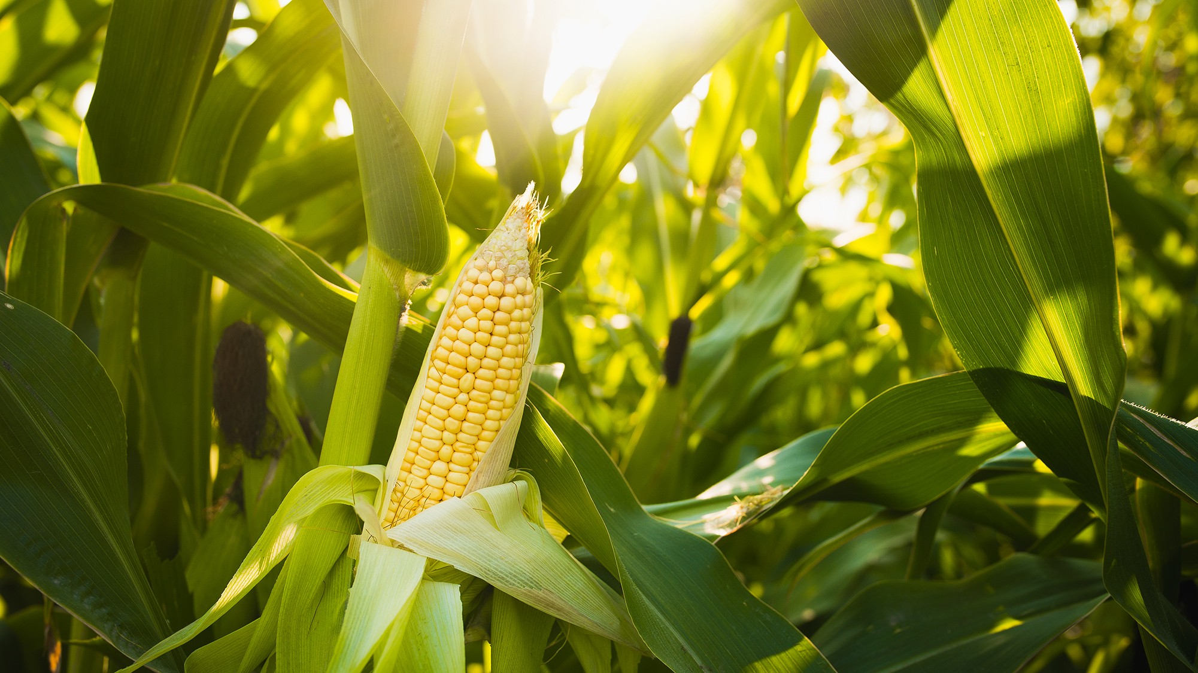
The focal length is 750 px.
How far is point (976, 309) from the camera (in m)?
0.404
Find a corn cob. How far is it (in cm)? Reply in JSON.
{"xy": [470, 371], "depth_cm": 37.3}
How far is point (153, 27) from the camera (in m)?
0.445
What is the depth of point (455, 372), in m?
0.373
